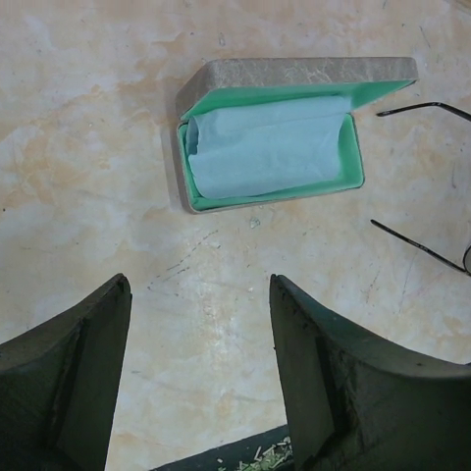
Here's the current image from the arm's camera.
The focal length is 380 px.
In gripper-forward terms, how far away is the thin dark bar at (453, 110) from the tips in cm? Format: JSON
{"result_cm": 26.9}

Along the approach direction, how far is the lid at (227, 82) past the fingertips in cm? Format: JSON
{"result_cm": 11.5}

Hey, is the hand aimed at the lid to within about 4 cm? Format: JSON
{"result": true}

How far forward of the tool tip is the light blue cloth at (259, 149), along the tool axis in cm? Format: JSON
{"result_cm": 16.3}

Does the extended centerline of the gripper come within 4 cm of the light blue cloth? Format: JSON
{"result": false}

